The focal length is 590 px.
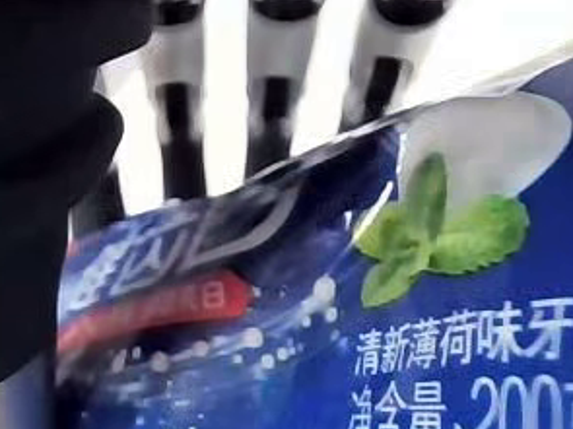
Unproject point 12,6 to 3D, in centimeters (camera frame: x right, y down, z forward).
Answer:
(-2.3, -1.7, 4.7)

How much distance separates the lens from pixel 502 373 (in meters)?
0.064

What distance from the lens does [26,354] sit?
0.074 metres

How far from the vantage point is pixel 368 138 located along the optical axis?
10.5 centimetres

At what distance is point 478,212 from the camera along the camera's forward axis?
0.079 meters

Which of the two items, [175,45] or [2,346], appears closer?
[2,346]

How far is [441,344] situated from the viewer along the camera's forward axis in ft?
0.229

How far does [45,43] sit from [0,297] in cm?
3.1

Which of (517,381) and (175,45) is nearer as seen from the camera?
(517,381)

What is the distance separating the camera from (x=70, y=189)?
0.064m

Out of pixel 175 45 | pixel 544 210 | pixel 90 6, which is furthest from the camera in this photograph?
pixel 175 45

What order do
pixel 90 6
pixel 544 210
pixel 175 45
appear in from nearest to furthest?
1. pixel 90 6
2. pixel 544 210
3. pixel 175 45

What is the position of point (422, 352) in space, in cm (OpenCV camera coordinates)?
(1.6, 1.6, 7.0)

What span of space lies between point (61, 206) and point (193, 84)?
84mm

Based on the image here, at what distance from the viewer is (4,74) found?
0.165 feet

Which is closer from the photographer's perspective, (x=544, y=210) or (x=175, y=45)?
(x=544, y=210)

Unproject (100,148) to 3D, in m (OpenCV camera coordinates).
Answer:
(-0.022, -0.008, 0.066)

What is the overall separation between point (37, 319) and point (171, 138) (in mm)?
82

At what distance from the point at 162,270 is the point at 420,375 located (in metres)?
0.059

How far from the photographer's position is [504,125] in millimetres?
87

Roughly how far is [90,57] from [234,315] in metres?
0.050

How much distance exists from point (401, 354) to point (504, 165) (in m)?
0.030

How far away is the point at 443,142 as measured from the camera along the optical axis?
9.1 centimetres
